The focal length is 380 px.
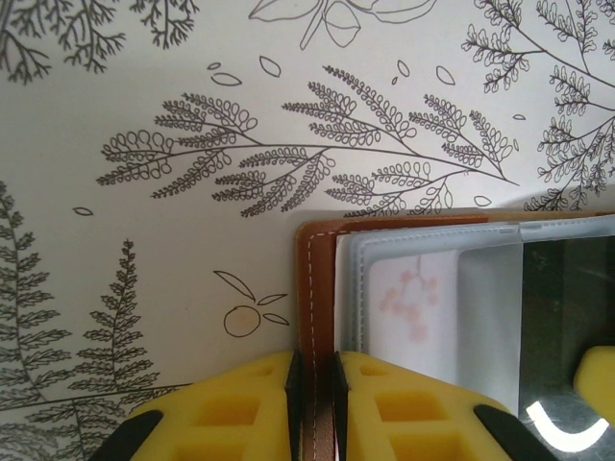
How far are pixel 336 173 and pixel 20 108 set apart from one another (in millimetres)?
64

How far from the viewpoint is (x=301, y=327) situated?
91 millimetres

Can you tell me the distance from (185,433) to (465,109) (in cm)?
10.1

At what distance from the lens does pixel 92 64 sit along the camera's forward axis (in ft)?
0.23

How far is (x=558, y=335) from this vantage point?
117 millimetres

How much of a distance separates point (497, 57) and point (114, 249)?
0.362 ft

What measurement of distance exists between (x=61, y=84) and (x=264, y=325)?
0.07 metres

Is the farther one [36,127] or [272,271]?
[272,271]

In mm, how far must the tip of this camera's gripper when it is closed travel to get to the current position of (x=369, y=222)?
39

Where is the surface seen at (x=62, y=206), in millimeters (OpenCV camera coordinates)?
(-48, -5, 72)

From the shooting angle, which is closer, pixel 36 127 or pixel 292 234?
pixel 36 127

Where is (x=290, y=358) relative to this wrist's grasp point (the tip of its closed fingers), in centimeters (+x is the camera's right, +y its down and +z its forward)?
(-0.6, -0.6, -1.0)

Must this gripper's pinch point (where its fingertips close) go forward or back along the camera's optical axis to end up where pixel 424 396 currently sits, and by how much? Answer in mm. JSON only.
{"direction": "back", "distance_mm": 25}

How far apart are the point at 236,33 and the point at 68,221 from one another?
0.169ft

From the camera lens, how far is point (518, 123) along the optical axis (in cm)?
11.0

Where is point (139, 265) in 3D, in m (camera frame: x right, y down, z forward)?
(-0.036, 0.007, 0.078)

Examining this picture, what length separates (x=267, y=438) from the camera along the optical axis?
55mm

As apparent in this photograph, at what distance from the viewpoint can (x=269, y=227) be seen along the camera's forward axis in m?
0.09

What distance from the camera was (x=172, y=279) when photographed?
3.20 inches

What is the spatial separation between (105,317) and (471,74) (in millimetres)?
109

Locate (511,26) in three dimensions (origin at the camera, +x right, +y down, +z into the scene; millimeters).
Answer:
(57, -58, 105)

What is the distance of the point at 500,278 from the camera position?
0.11 m

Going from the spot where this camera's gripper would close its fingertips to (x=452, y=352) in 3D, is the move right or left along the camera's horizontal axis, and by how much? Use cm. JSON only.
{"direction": "right", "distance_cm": 3.8}

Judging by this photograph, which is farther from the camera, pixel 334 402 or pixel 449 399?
pixel 334 402

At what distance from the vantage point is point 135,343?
0.08m
